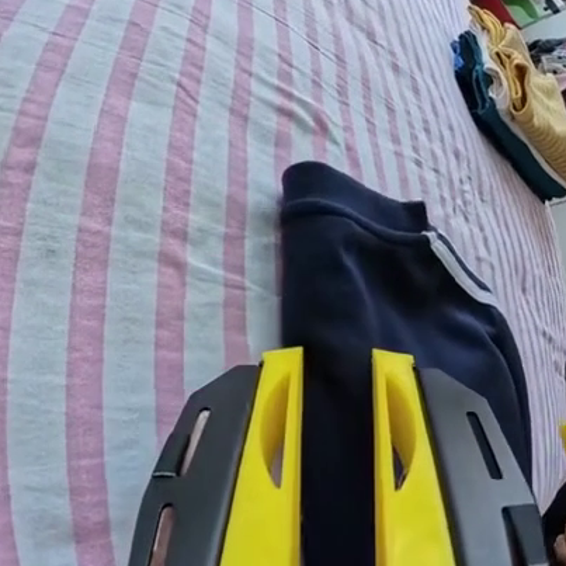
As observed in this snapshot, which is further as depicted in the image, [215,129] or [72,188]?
[215,129]

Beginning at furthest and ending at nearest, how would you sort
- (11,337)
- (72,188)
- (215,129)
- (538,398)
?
(538,398) → (215,129) → (72,188) → (11,337)

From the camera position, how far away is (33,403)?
13.4cm

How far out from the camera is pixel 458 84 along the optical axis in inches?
26.55

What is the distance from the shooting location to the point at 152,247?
0.188 metres

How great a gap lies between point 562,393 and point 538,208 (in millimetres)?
430

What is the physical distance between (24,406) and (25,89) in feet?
0.487

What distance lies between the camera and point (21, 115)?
0.160 metres

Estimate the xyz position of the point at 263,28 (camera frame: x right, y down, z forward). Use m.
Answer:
(-0.021, -0.214, 0.301)

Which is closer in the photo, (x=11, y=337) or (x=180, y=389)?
(x=11, y=337)

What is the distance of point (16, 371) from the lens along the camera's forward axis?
13.4 cm

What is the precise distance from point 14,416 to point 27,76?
0.527 ft

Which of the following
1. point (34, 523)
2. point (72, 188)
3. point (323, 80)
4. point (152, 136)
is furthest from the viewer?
point (323, 80)

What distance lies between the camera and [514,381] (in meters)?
0.329

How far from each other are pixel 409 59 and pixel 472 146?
174 millimetres

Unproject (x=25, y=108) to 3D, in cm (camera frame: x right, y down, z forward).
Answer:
(-12.4, -8.8, 16.2)

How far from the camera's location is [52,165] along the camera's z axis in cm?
16.6

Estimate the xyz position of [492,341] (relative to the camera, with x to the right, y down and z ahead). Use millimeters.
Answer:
(194, 50, 331)

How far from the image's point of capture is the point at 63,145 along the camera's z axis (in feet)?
0.562

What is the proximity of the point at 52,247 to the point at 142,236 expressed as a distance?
4.3cm

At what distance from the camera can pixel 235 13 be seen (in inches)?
11.12

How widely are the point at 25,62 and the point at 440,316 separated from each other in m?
0.325

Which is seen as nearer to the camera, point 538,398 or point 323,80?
point 323,80
